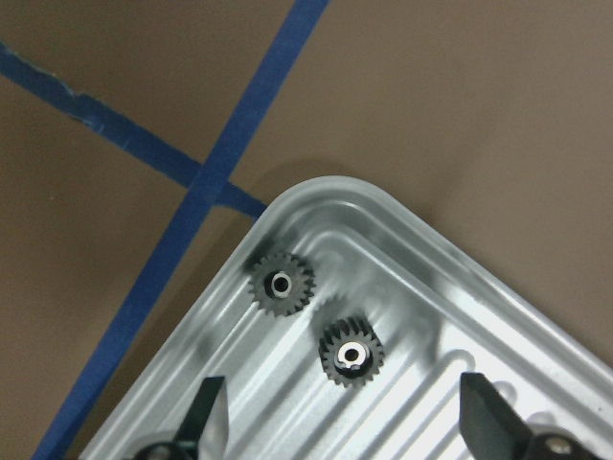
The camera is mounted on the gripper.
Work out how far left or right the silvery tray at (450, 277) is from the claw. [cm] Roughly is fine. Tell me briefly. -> From here, 4 centimeters right.
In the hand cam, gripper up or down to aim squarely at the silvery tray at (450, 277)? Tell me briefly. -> Shift up.
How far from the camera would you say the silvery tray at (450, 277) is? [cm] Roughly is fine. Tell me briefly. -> Somewhere near 16 centimeters.
